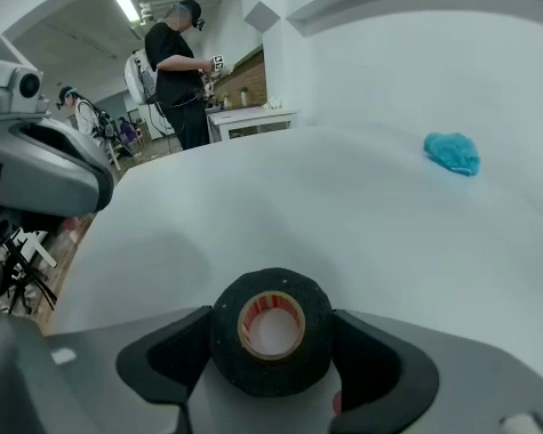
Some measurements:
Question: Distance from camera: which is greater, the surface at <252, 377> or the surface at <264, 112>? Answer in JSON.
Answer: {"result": "surface at <264, 112>"}

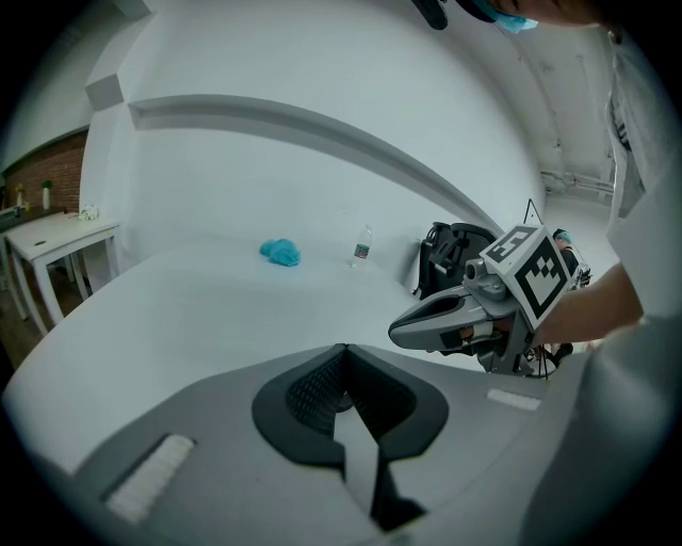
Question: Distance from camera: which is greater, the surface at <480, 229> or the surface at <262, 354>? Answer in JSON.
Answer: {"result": "surface at <480, 229>"}

